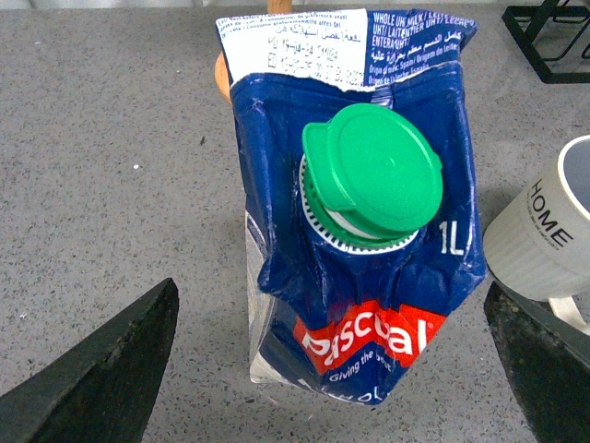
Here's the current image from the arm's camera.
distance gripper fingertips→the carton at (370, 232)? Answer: 33 mm
